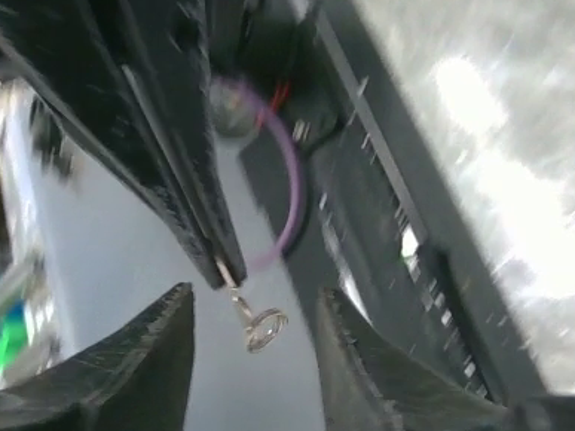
How far away from the viewer does point (486, 198) sit? Report lengths in m.
0.403 m.
depth from camera for point (183, 193)
Report lengths in m.
0.156 m.
Does point (492, 309) fall at a range of less than 0.6 m from the camera? Write 1 for yes and 0 for no.
1
Now find how far point (492, 309) is from point (431, 11). Report lengths in m.
0.226 m.
For this image, determine the depth of point (199, 244). Report lengths in m.
0.164 m.
For point (202, 33) and point (431, 11), which is farther from the camera?
Point (431, 11).
How far back from the lens is point (248, 235)? Report lengths in m.
0.539 m.
If I drew a straight line from point (486, 198) to point (248, 235), how long would it be? Report lengths in m.
0.222 m.
